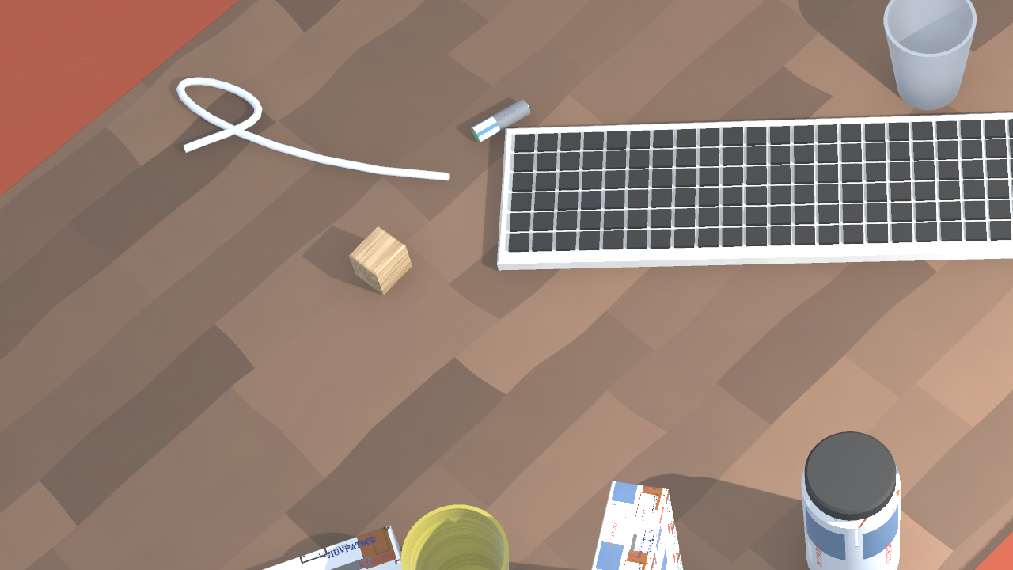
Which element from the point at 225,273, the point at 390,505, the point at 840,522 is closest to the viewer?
the point at 840,522

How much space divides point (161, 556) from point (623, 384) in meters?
0.381

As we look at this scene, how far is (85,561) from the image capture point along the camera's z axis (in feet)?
6.112

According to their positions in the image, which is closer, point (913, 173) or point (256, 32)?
point (913, 173)

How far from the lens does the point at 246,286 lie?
1968 mm

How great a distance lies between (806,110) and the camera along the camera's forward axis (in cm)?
197.9

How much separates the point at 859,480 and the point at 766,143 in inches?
15.42

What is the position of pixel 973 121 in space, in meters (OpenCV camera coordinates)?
(0.375, -0.131, 1.931)

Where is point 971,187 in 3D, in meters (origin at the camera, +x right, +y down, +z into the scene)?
(0.367, -0.077, 1.901)

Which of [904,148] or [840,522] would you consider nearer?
[840,522]

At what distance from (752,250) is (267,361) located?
396 mm

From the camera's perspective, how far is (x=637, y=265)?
1.922m

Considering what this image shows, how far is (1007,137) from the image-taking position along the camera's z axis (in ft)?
6.310

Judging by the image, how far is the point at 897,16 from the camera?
1.926 meters

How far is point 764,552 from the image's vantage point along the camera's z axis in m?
1.790

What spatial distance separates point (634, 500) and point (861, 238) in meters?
0.365

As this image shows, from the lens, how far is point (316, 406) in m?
1.903
